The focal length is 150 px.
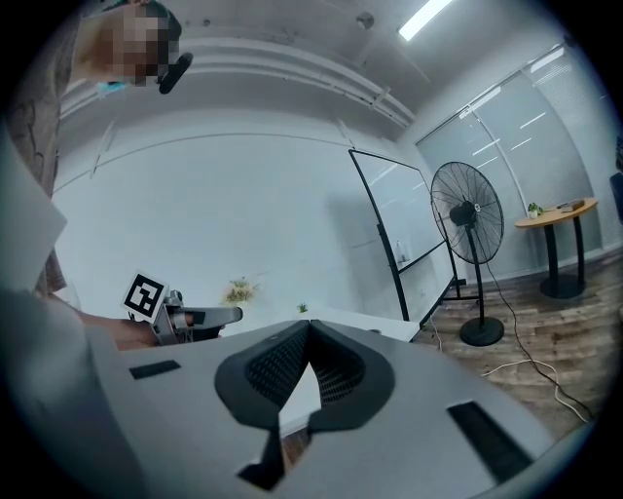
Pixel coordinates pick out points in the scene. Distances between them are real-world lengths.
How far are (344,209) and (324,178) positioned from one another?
304 millimetres

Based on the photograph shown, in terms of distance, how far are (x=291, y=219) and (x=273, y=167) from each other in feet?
1.436

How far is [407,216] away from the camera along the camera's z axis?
1034mm

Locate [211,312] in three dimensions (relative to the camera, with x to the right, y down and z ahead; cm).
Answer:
(-15.7, 10.7, 19.6)

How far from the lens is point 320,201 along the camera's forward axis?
3.602 feet

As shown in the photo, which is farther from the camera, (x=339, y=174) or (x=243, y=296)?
(x=339, y=174)

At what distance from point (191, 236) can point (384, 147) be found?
2613 millimetres

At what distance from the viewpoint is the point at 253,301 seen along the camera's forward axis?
2.430 feet

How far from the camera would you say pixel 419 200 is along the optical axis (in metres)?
1.235

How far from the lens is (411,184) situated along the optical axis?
1.244m

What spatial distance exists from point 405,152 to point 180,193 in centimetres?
309.2

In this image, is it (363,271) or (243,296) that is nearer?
(243,296)

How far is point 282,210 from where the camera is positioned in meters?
0.950

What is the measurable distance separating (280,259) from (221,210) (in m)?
0.466

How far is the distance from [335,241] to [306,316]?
0.553 m

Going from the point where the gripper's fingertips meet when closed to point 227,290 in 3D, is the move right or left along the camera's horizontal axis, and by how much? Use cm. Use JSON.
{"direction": "left", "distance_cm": 40.3}

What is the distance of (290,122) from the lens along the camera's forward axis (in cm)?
123.4

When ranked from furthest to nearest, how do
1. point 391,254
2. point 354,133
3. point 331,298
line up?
point 354,133, point 331,298, point 391,254

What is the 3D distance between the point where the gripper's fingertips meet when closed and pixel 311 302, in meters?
0.830

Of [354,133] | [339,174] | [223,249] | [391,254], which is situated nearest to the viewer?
[223,249]

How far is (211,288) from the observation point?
0.675 m

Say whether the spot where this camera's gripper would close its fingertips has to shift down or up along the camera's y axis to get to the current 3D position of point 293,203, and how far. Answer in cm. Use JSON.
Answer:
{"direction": "up", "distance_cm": 34.0}

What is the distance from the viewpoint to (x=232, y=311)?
0.722ft

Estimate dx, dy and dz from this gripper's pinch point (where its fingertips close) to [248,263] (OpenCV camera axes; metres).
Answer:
(-0.341, 0.053, 0.680)

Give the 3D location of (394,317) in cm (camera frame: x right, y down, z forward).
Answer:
(75.0, 64.9, 114.1)

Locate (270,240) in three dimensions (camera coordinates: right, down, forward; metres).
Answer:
(-0.245, -0.027, 0.869)
